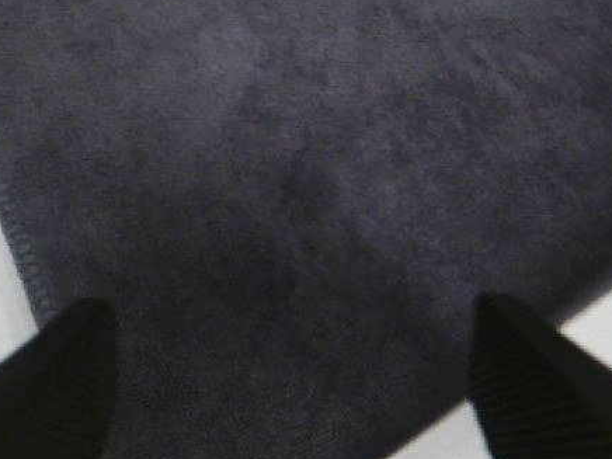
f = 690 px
### Report fingertip-to-dark charcoal-grey towel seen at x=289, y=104 range. Answer in inches.
4.7

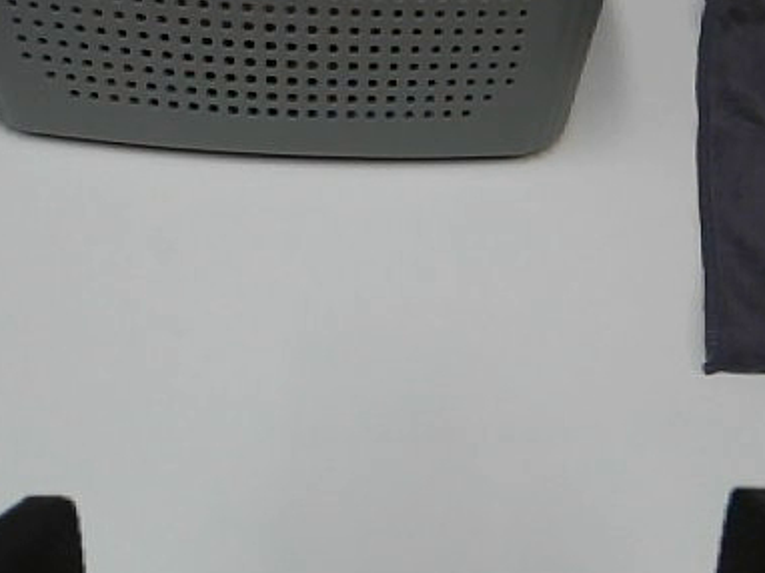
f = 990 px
### Report fingertip-to-grey perforated basket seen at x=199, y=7 range. Answer in inches.
15.6

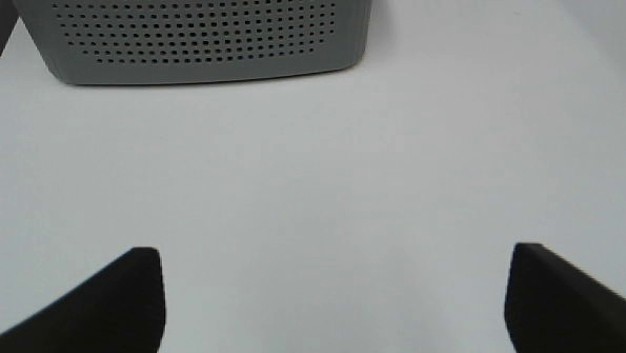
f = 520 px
### Report fingertip-to-grey perforated basket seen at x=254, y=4 range. Answer in inches.
15.4

